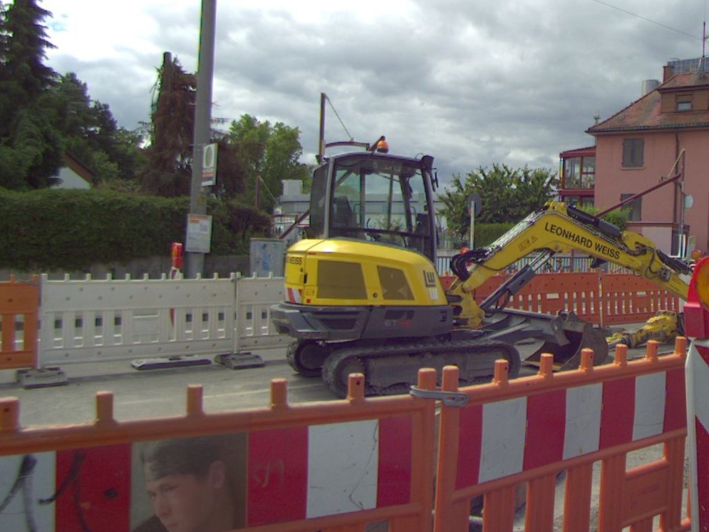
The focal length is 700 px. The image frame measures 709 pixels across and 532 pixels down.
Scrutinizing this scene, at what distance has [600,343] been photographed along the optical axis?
8382mm

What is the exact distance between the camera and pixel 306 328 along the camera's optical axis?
23.6ft

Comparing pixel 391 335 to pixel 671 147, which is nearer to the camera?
pixel 391 335

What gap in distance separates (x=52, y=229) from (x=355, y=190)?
9904 millimetres

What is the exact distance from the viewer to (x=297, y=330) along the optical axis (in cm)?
720

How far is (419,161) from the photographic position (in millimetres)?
7896

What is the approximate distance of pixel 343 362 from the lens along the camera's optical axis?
7032mm

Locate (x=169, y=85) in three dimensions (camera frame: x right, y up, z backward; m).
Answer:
(-4.92, 4.73, -20.06)

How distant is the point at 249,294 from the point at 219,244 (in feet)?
27.9

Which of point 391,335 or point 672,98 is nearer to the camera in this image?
point 391,335

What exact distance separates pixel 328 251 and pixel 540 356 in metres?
3.45

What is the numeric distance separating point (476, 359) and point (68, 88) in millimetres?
81901

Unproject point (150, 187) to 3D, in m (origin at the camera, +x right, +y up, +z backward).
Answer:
(-5.26, 2.01, -19.59)

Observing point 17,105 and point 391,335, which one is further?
point 17,105

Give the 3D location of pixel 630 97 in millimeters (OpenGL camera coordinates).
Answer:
(15469, 9093, -37331)

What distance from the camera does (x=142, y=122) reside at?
802 inches

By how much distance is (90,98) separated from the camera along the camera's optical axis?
275ft

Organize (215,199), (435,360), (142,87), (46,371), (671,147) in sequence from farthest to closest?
(671,147), (142,87), (215,199), (46,371), (435,360)

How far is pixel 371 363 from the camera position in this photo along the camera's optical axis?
7136 mm

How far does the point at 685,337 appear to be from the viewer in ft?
7.71

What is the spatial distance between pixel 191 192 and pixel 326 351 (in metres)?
9.71

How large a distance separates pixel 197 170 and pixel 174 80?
4269 mm

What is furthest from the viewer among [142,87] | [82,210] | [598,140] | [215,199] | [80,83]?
[80,83]
